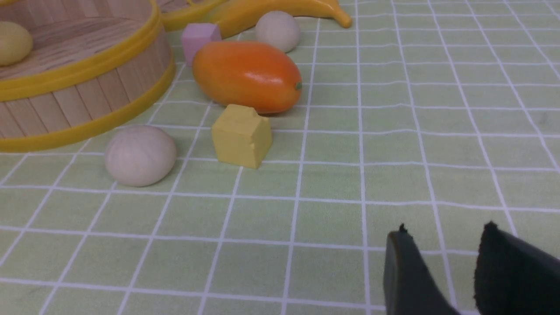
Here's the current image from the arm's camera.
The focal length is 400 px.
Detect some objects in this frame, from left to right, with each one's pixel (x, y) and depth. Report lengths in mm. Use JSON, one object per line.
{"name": "beige round object", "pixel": [16, 43], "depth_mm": 396}
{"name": "wooden round tray", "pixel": [92, 67], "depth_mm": 332}
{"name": "white round object", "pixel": [137, 155], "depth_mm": 294}
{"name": "purple cube", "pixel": [194, 36], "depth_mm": 421}
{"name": "yellow block", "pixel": [240, 136], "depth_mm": 299}
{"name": "orange papaya", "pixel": [260, 76], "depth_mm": 336}
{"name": "white round object", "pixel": [278, 29], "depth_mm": 435}

